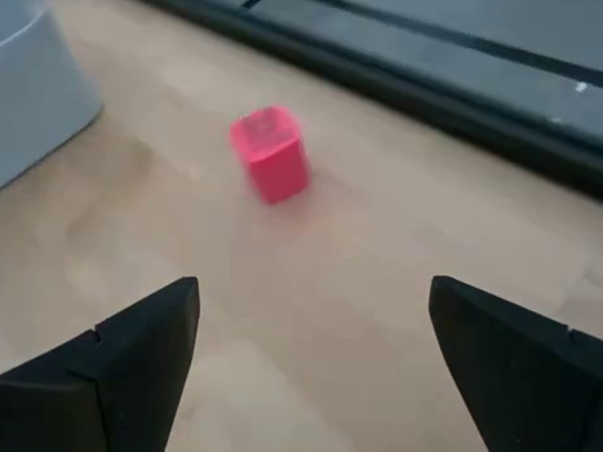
For pointing at the pink cube near (x=266, y=140), the required shift in the wrist image is up.
In this image, the pink cube near (x=266, y=140) sits on the gripper's left.
Seen from the camera, the pink cube near (x=266, y=140) lies at a depth of 8.6 inches.
